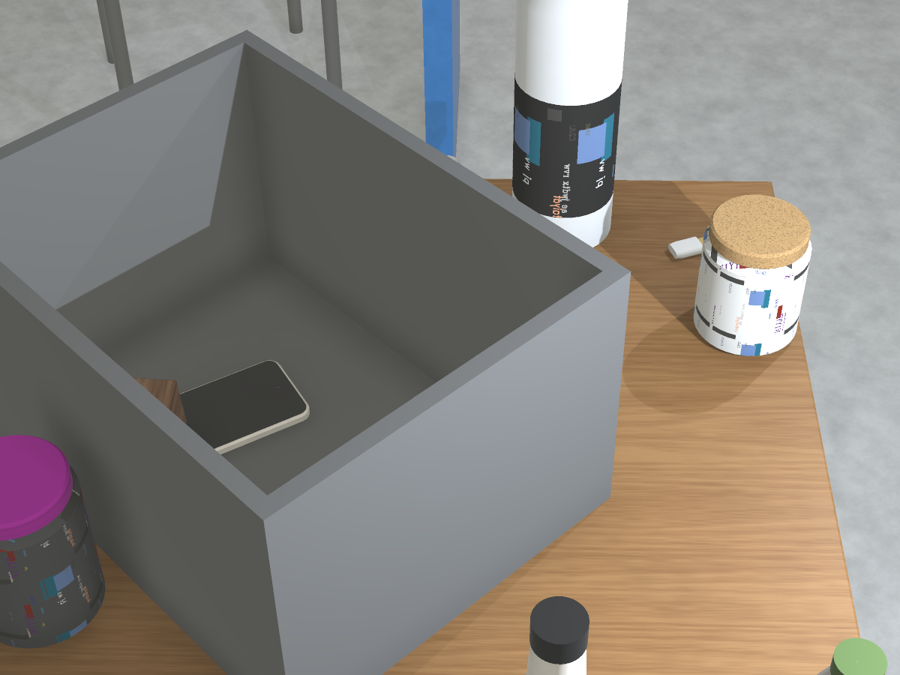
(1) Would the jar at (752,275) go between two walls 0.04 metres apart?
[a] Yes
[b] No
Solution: b
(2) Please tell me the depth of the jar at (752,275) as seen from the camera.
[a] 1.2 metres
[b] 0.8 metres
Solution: a
